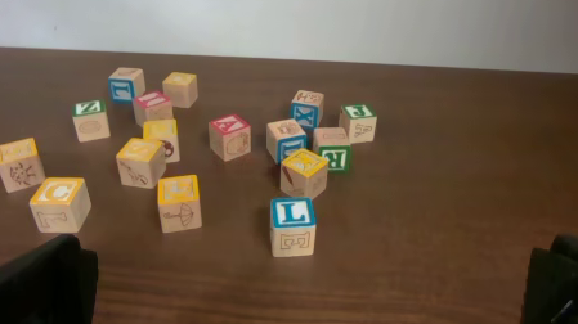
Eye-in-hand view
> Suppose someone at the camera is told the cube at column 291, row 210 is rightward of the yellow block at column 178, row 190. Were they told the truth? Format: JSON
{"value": "yes"}
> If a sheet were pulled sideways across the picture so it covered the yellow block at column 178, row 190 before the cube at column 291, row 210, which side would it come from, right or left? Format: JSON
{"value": "left"}
